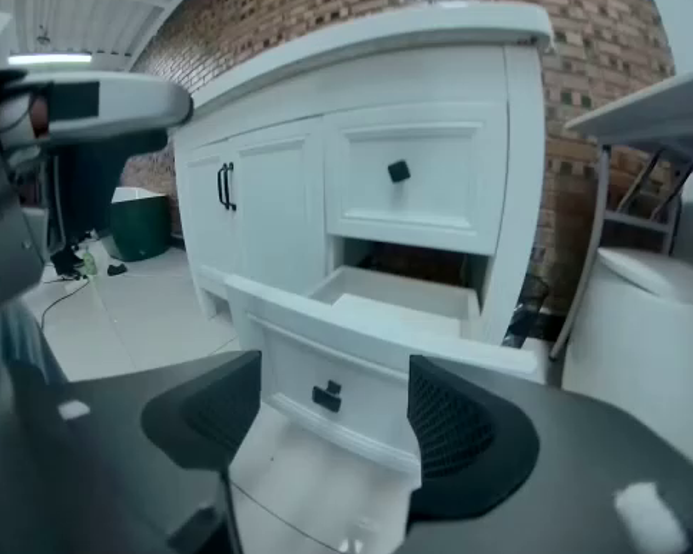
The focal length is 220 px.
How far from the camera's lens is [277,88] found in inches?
12.59

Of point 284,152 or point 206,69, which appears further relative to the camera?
point 206,69

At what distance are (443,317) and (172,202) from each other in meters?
1.844

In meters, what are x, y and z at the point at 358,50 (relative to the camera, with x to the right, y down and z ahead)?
(0.025, -0.342, 0.227)

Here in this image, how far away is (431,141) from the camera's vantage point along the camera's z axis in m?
0.263

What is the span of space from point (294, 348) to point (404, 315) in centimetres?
22.3

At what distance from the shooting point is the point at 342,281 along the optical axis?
420 millimetres

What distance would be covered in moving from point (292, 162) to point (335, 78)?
174mm

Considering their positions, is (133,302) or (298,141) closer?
(298,141)

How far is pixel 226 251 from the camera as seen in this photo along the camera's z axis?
22.25 inches

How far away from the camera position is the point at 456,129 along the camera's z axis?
0.240m

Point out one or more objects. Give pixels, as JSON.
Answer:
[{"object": "small black knob", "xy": [327, 395]}]

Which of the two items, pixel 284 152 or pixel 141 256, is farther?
pixel 141 256

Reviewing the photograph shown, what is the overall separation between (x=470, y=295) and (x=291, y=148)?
1.370 feet

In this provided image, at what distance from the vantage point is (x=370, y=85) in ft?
0.851

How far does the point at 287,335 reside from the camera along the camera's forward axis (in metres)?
0.203

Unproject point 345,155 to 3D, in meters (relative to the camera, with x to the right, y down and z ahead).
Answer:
(0.001, -0.202, 0.325)

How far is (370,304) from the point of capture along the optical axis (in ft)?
1.324
